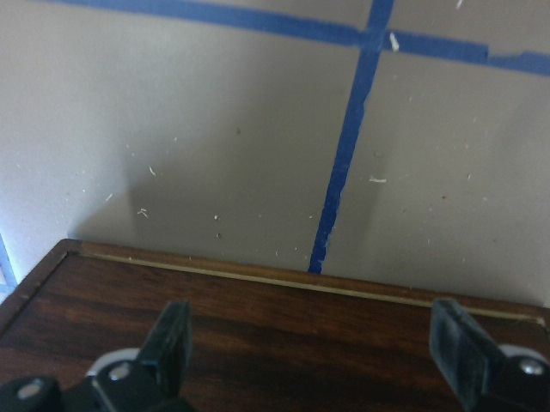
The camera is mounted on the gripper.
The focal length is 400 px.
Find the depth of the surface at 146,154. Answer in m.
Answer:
about 0.244m
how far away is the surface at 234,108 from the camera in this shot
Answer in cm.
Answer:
about 22.1cm
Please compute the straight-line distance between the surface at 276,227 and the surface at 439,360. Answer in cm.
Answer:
about 14.7cm
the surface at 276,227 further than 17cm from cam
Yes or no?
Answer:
yes
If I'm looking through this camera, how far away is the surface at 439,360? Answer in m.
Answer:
about 0.134m
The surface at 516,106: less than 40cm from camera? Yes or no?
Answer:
yes
